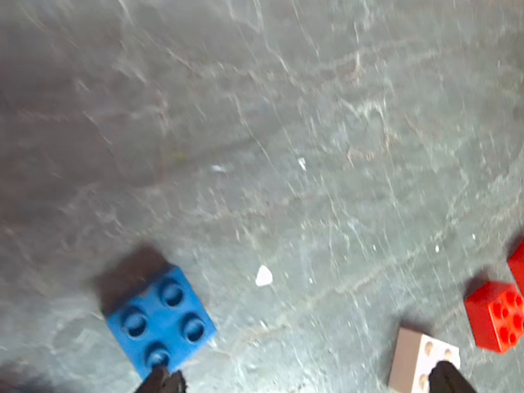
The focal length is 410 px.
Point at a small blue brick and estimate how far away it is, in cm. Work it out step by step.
Position in the image: (161, 319)
Edge pixels: (140, 292), (186, 362)
Apparent size = sqrt((186 - 140)^2 + (362 - 292)^2) = 84 px
Real size: about 3.2 cm
Depth = focal length * real size / apparent size = 410 * 3.2 / 84 = 15.6 cm
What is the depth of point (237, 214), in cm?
20.2
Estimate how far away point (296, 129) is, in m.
0.226
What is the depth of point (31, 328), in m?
0.154
